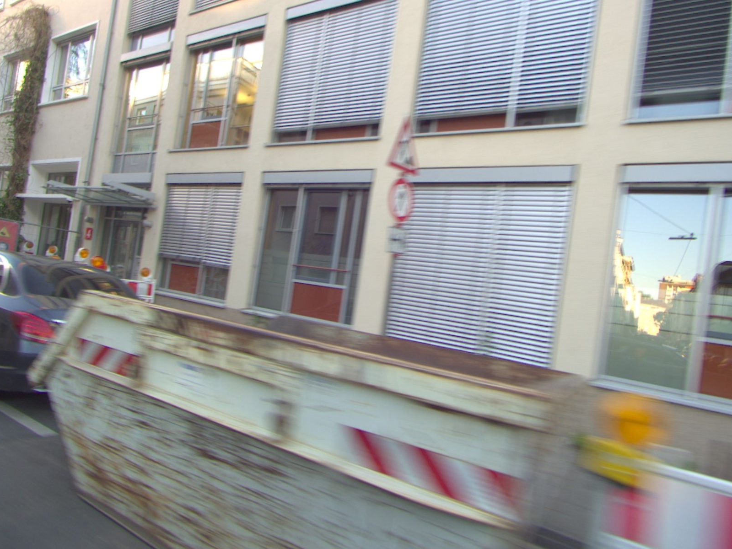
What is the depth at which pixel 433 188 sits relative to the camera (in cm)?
709

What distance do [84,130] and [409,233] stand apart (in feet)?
37.4

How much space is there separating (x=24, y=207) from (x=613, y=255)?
655 inches

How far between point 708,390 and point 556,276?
6.83 ft

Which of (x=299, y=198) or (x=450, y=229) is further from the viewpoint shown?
(x=299, y=198)

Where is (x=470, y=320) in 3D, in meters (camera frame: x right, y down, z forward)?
(1.52, 0.65, 6.52)

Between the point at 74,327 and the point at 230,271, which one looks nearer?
the point at 74,327

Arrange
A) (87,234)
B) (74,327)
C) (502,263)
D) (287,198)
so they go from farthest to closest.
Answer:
(87,234) > (287,198) > (502,263) > (74,327)

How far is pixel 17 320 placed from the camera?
4068 millimetres

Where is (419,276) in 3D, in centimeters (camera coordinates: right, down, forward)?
(83, 3, 702)

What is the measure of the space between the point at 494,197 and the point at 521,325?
5.91ft

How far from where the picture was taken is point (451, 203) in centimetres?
686

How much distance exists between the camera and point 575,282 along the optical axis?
581 cm

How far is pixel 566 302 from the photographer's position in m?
5.85

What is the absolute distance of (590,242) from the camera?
5.77 m

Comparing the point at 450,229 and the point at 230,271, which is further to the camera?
the point at 230,271

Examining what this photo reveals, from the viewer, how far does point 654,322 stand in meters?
5.49

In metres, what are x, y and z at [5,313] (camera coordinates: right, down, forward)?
(-3.28, 0.34, 4.14)

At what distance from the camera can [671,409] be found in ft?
16.8

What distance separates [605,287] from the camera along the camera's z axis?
5.63 m

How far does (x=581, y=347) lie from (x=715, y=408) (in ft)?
4.89

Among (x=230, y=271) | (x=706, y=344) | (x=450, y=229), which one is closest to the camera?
(x=706, y=344)

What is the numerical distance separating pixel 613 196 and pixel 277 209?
6.45 metres
